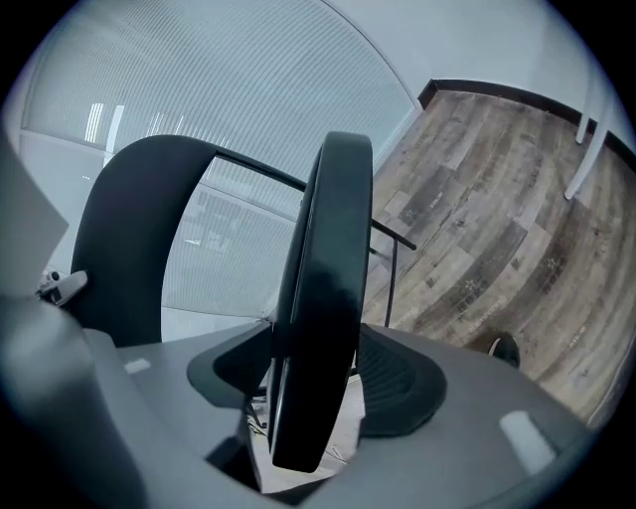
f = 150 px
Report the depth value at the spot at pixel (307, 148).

67.8 cm

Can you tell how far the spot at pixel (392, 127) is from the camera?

72.4 cm

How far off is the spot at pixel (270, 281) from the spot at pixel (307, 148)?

99.3 cm

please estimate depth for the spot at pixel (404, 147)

74.4 cm

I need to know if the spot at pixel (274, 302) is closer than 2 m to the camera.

yes

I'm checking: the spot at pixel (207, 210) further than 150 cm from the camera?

no

